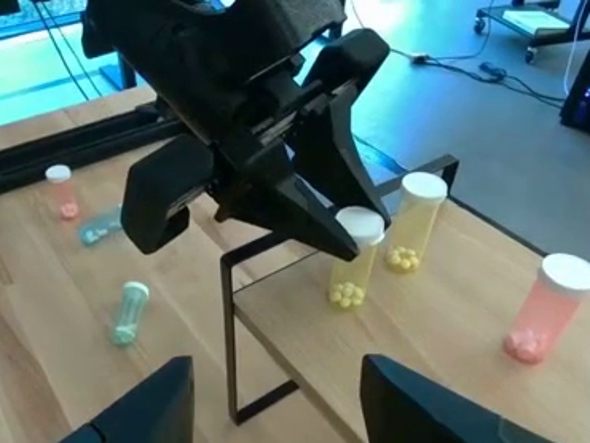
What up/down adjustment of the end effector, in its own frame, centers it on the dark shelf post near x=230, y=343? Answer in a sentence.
The gripper's vertical error to the dark shelf post near x=230, y=343, expressed in its own frame, is 10.4cm down.

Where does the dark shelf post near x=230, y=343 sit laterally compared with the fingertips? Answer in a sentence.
The TCP must translate sideways to align with the dark shelf post near x=230, y=343, by 1.6cm left.

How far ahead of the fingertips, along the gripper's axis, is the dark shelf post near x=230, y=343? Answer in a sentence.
The dark shelf post near x=230, y=343 lies ahead of the gripper tips, along the gripper axis, by 22.1cm.

